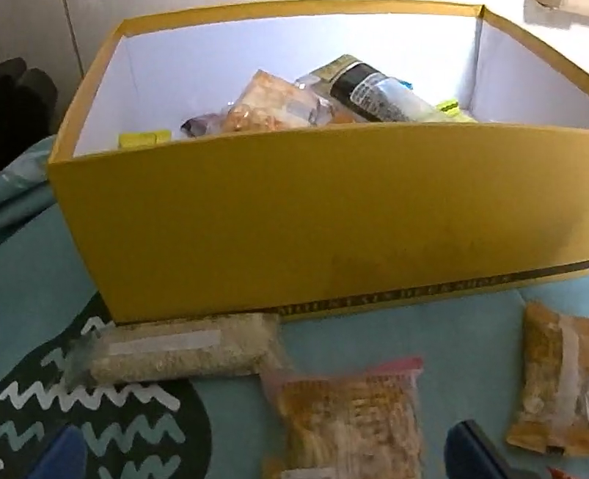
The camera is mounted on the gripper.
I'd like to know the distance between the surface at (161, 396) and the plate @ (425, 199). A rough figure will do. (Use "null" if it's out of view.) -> null
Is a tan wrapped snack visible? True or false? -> true
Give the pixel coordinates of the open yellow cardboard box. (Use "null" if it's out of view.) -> (337, 226)
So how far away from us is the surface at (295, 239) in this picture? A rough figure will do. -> 204 mm
